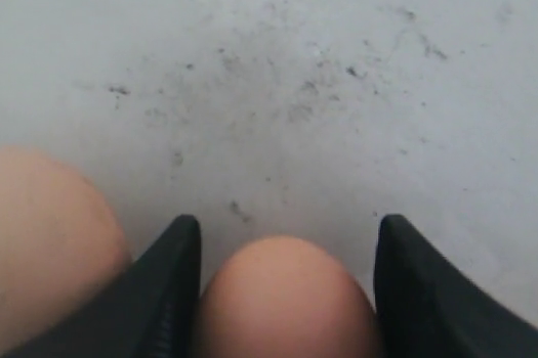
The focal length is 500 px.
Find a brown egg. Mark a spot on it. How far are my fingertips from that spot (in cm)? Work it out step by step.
Where the fingertips would meet: at (291, 250), depth ≈ 12.0 cm
Brown egg: at (285, 318), depth ≈ 9.2 cm
Ahead = object depth − fingertip depth = 9.2 − 12.0 = -2.8 cm
Right of the fingertips ≈ -0.1 cm
Down from the fingertips ≈ 0.5 cm
Distance = √(ahead² + right² + down²) = √((-2.8)² + (-0.1)² + 0.5²) = 2.8 cm
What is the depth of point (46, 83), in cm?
11.8
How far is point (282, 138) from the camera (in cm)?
12.4
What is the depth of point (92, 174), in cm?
12.0
